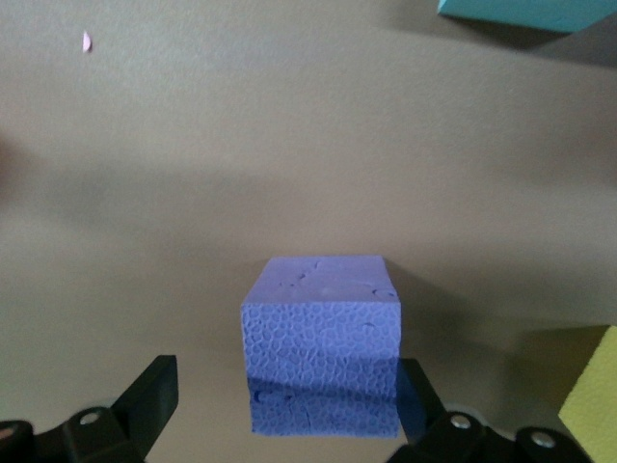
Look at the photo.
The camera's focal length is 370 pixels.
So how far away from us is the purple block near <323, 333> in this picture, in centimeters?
I'd say 13.9cm.
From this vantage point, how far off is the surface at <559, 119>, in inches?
Somewhere near 6.7in.
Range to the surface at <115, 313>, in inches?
It's 8.5in away.
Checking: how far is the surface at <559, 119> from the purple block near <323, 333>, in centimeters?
My estimate is 14.6cm.
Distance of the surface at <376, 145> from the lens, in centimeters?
Around 18.1cm.
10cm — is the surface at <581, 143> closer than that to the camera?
No.
